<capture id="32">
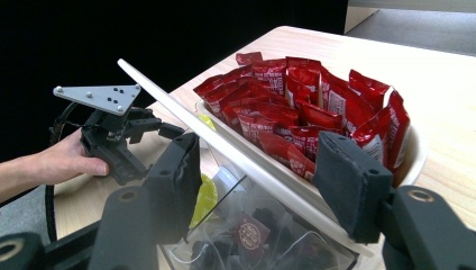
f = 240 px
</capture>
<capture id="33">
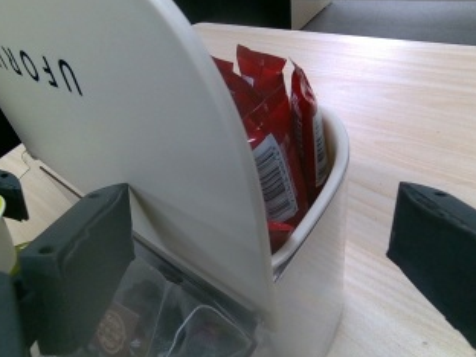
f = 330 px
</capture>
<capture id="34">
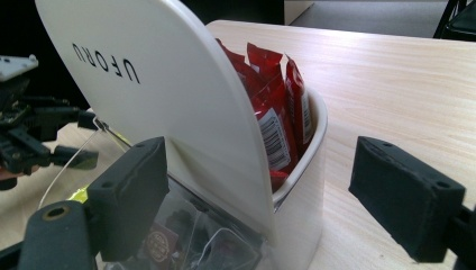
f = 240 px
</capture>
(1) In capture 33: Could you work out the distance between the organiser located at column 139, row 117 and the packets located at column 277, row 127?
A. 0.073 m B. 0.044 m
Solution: B. 0.044 m
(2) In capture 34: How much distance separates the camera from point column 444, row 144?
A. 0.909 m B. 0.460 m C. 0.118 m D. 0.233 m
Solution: D. 0.233 m
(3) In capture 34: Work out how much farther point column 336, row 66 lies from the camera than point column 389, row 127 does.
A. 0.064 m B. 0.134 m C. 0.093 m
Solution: C. 0.093 m
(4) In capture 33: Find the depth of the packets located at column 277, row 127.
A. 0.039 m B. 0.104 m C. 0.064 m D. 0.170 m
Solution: B. 0.104 m
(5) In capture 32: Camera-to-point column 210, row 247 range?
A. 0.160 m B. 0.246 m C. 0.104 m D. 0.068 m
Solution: A. 0.160 m
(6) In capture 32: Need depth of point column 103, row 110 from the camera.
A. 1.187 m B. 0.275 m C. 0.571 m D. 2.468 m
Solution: B. 0.275 m
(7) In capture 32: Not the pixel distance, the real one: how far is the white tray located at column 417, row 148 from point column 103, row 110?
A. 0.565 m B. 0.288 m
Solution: B. 0.288 m
